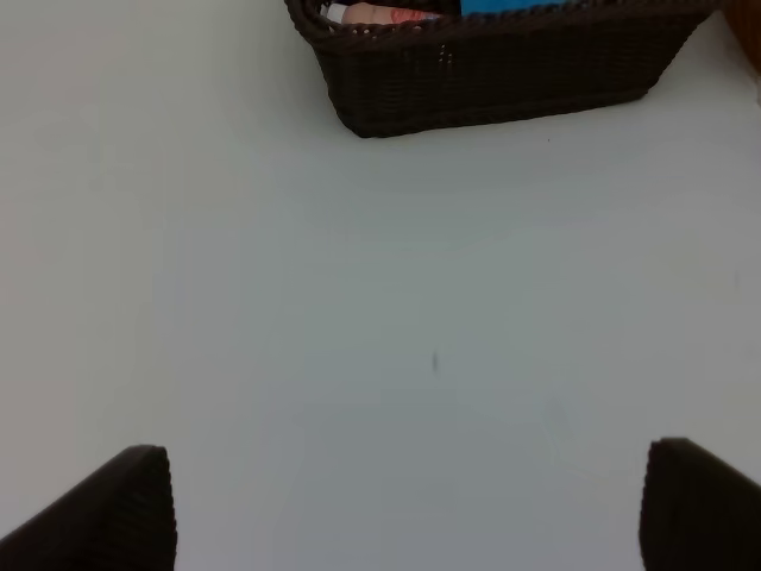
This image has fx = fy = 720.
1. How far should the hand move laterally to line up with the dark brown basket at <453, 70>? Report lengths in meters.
Right: 0.031 meters
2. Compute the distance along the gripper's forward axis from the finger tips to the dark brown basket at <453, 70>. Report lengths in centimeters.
26.9 centimeters
